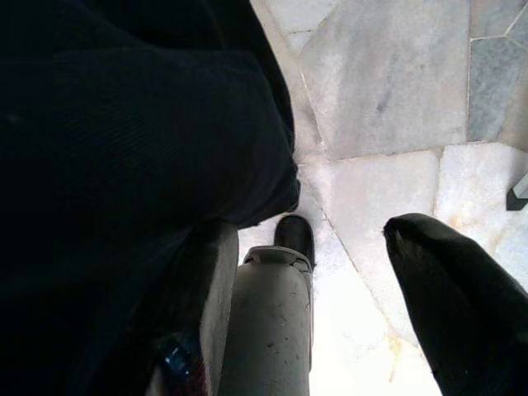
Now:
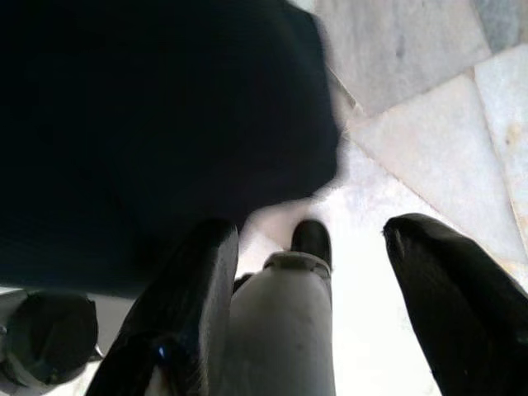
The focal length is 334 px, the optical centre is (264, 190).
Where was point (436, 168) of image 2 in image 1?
[371, 230]
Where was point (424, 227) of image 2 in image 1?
on the gripper
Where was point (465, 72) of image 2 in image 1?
[435, 149]
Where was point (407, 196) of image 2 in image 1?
[335, 246]
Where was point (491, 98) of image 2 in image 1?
[448, 184]
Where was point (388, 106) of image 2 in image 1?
[351, 154]
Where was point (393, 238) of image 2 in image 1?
on the gripper
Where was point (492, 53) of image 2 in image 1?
[467, 140]
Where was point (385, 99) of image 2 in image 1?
[350, 147]
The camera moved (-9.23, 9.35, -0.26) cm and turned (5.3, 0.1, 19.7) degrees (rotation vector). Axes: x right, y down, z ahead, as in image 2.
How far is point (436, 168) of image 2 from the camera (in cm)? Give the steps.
In image 1: (371, 230)
Lens distortion: small
With the camera's turn undone = (371, 230) rotated by (-5.3, -0.1, -19.7) degrees = (384, 222)
Shift in y = 222 − 168 = 54 px
Pixels from centre = 222 − 190 = 32 px
Depth = (focal length × move down − pixels from centre × move ahead) ÷ shift = (334 × 9.35 − 32 × (-0.26)) ÷ 54 = (3122.9 − (-8.32)) ÷ 54 = 3131.22 ÷ 54 = 58.0 cm
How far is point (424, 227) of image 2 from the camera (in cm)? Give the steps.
In image 1: it moves with the camera, so can't triangulate
Depth ≈ 7.8 cm
